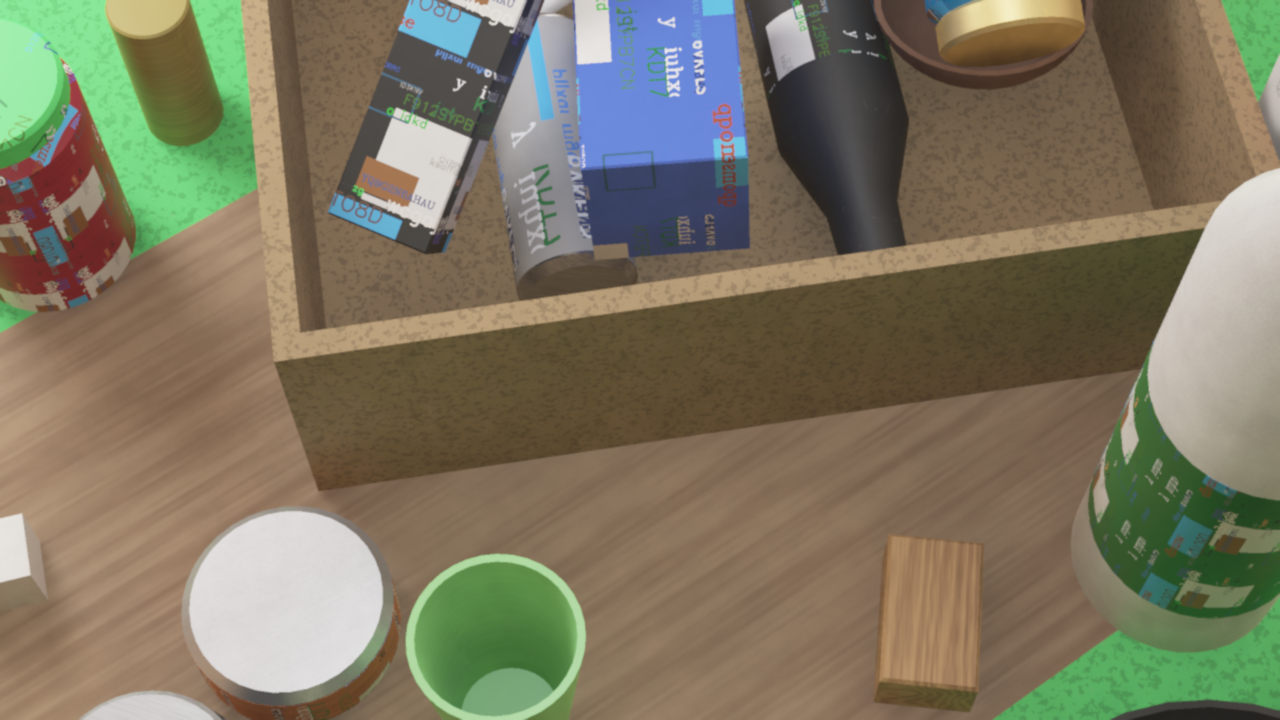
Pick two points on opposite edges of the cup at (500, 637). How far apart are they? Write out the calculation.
True size: about 6.5 cm
Opposite edges: (406, 637), (585, 637)
Size in pixels = 585 - 406 = 179 px
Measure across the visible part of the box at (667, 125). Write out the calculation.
True size: about 6.5 cm
Opposite edges: (579, 130), (744, 122)
Size in pixels = sqrt((744 - 579)^2 + (130 - 122)^2) = 165 px
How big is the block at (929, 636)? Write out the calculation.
True size: about 6.8 cm
Opposite edges: (925, 707), (935, 539)
Size in pixels = sqrt((935 - 925)^2 + (707 - 539)^2) = 168 px
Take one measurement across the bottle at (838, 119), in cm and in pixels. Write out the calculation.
True size: about 5.8 cm
Opposite edges: (775, 134), (904, 104)
Size in pixels = sqrt((904 - 775)^2 + (134 - 104)^2) = 132 px
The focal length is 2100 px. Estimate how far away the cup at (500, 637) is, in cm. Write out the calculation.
Depth = focal length * true size / size in pixels = 2100 * 6.5 / 179 = 76.3 cm
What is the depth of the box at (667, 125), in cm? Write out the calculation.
Depth = focal length * true size / size in pixels = 2100 * 6.5 / 165 = 82.7 cm
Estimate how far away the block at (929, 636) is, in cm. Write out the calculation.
Depth = focal length * true size / size in pixels = 2100 * 6.8 / 168 = 85.0 cm
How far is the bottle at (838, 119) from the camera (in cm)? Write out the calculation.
Depth = focal length * true size / size in pixels = 2100 * 5.8 / 132 = 92.3 cm
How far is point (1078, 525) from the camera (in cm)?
86.9
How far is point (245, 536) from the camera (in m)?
0.850
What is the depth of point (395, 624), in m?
0.849
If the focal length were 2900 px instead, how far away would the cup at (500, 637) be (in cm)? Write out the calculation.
Depth = focal length * true size / size in pixels = 2900 * 6.5 / 179 = 105.3 cm
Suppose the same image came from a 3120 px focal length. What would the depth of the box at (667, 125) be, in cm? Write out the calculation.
Depth = focal length * true size / size in pixels = 3120 * 6.5 / 165 = 122.9 cm
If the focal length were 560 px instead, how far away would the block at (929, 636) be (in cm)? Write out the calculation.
Depth = focal length * true size / size in pixels = 560 * 6.8 / 168 = 22.7 cm
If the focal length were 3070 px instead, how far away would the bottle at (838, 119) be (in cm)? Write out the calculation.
Depth = focal length * true size / size in pixels = 3070 * 5.8 / 132 = 134.9 cm
